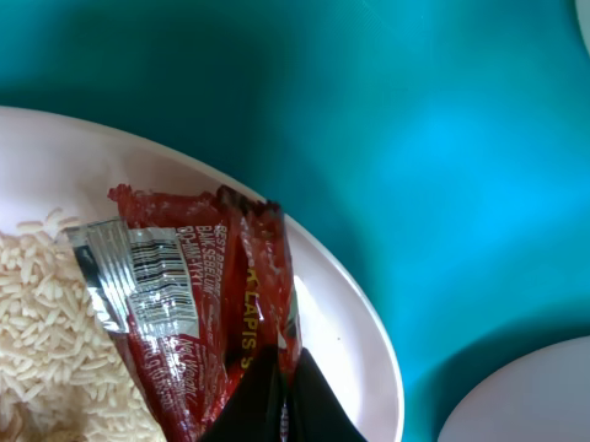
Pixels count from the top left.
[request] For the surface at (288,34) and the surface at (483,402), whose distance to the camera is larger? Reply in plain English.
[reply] The surface at (483,402) is deeper.
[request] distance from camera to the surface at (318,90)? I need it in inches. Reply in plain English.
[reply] The depth is 3.6 inches.
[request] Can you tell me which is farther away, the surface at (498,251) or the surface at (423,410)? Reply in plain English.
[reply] The surface at (423,410) sits farther back.
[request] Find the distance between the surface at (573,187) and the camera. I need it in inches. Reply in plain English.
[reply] I'd say 4.2 inches.
